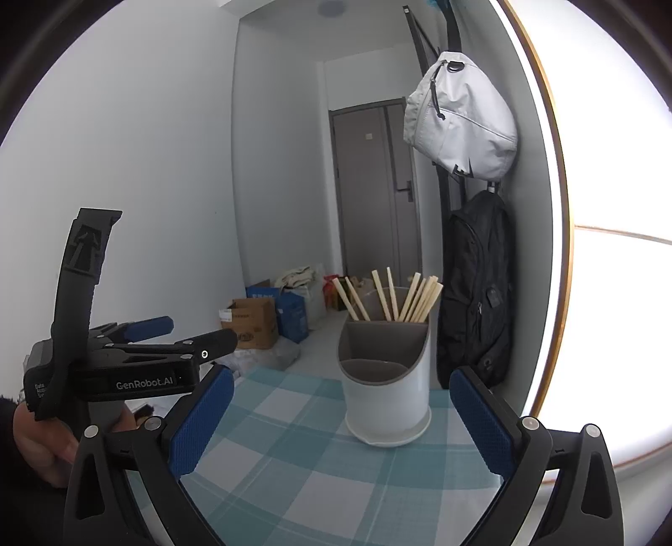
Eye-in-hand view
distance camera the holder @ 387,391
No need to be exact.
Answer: 25 centimeters
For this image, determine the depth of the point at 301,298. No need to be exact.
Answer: 158 centimeters
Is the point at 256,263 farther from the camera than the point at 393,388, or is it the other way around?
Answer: the point at 256,263
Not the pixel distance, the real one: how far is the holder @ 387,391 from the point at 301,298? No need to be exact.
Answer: 136 centimeters
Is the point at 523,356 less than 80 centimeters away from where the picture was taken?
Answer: yes
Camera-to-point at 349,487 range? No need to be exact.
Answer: 22 centimeters
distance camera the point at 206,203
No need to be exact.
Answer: 115 centimeters
